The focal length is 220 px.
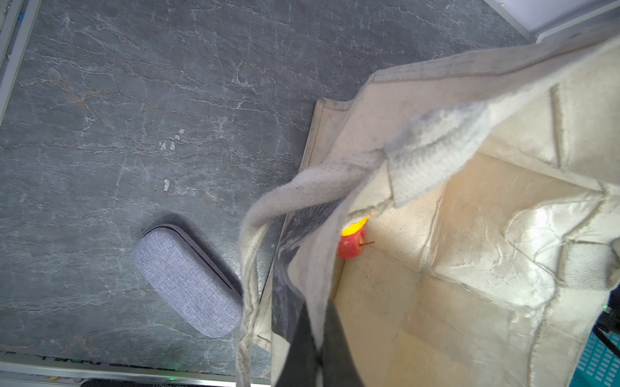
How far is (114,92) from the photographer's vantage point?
261mm

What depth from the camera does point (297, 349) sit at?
0.067 metres

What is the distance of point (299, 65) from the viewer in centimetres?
31.9

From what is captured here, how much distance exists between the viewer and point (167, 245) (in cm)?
26.1

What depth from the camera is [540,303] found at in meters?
0.230

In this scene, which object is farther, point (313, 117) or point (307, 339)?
point (313, 117)

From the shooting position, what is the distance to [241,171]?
1.010 feet

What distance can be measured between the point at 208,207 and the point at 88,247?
5.60 inches

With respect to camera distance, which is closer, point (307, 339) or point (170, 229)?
point (307, 339)

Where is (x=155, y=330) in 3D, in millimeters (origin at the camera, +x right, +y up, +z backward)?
(-213, -178, -294)

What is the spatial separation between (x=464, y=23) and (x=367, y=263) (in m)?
0.438

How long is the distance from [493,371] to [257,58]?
0.454 metres

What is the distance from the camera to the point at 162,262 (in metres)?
0.262

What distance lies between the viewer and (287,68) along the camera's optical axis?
0.314 meters

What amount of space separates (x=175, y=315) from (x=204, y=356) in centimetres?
8.3

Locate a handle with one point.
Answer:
(265, 214)

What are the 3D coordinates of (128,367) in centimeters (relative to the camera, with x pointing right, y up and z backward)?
(-26.2, -23.4, -30.8)

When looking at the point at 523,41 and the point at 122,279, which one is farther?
the point at 523,41
